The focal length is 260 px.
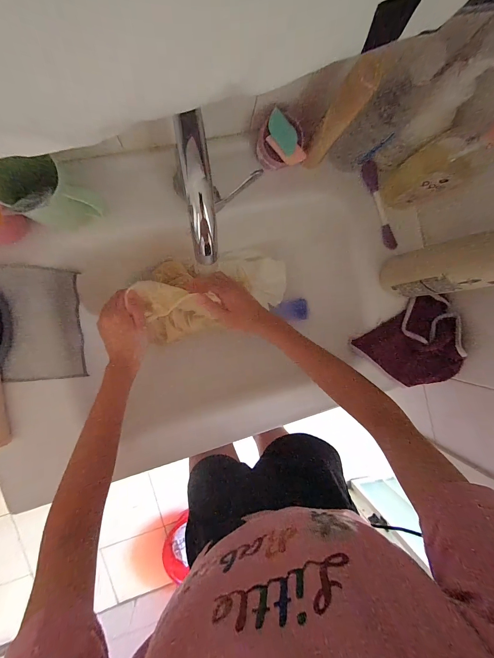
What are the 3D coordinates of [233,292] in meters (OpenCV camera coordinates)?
(-0.022, -0.060, 0.425)

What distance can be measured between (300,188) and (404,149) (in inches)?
6.99

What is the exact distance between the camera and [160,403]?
546mm

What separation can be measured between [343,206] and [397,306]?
0.699ft

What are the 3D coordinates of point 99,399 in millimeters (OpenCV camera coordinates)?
(-211, 102, 373)

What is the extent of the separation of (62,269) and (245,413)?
0.449 metres

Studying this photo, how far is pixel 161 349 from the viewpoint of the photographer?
552mm

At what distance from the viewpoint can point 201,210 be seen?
212 millimetres

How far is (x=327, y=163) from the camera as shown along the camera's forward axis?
472 millimetres

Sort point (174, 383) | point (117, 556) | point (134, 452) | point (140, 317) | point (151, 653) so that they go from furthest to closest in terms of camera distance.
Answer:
1. point (117, 556)
2. point (174, 383)
3. point (134, 452)
4. point (140, 317)
5. point (151, 653)

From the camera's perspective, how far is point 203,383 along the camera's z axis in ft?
1.941

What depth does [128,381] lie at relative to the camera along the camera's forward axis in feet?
1.284

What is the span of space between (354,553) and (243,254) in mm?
485

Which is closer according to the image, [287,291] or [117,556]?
[287,291]

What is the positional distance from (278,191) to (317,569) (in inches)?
22.95

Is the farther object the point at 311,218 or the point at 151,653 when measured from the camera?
the point at 311,218

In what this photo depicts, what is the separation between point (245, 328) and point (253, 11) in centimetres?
55.1

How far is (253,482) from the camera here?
0.541 meters

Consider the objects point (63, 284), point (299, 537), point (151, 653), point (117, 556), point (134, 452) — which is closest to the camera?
point (151, 653)

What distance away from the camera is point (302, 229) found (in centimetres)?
54.2

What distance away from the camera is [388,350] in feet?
1.627

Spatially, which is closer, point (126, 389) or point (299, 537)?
point (299, 537)

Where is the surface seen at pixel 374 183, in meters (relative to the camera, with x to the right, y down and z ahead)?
(0.228, -0.260, 0.466)
